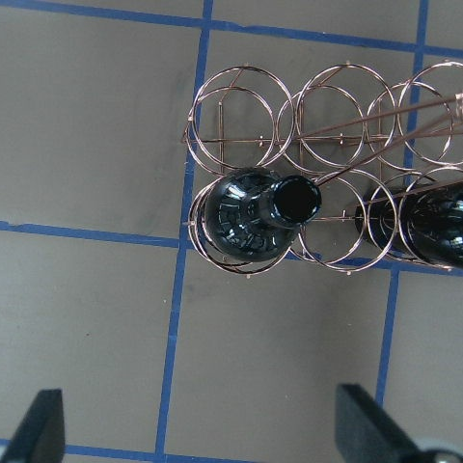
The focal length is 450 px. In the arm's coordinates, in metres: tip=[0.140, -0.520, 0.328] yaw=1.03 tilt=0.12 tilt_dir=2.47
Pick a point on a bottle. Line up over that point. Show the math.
Bottle: pixel (243, 211)
Spot straight below the gripper: (171, 291)
Gap right in the image: about 0.045 m
Gap up in the image: about 0.075 m
Image right, in the arm's axes = (cos(yaw), sin(yaw)) = (cos(1.03), sin(1.03)) = (0.515, 0.857)
Image up, in the arm's axes = (-sin(yaw), cos(yaw)) = (-0.857, 0.515)
Move = gap right * image right + gap up * image up = 0.045 * (0.515, 0.857) + 0.075 * (-0.857, 0.515) = (-0.041, 0.077) m
Target = tip + move = (0.140, -0.520) + (-0.041, 0.077) = (0.099, -0.443) m
Length of the move = sqrt((-0.041)^2 + 0.077^2) = 0.087 m
Lined up before the move (within 0.02 m)? 0.087 >= 0.02, so no
